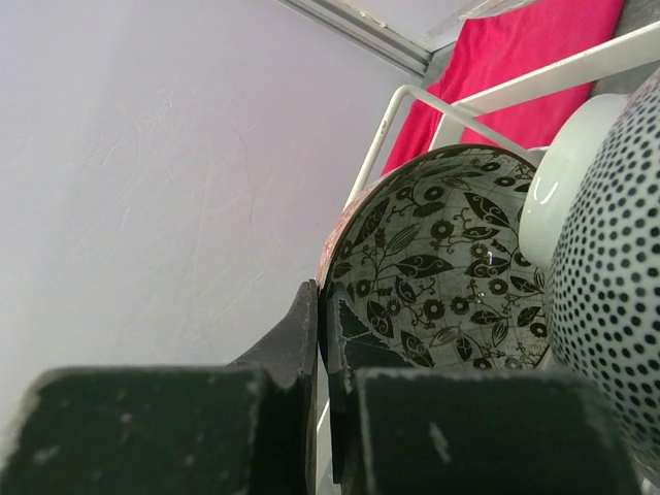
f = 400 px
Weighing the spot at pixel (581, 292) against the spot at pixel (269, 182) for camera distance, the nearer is the spot at pixel (581, 292).
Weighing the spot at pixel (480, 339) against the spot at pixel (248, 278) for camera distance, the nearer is the spot at pixel (480, 339).
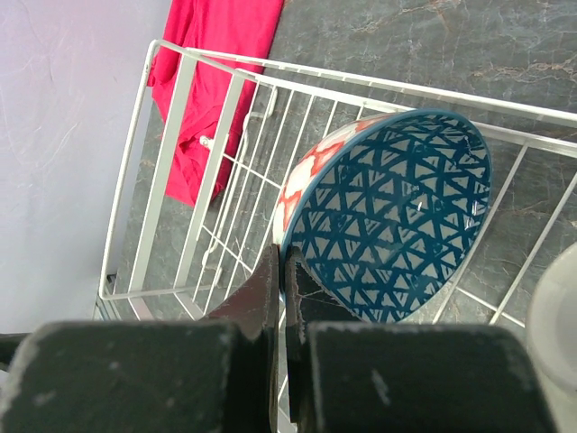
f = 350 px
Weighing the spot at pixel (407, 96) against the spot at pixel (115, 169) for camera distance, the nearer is the spot at pixel (407, 96).
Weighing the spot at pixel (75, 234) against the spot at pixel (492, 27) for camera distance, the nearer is the spot at pixel (492, 27).
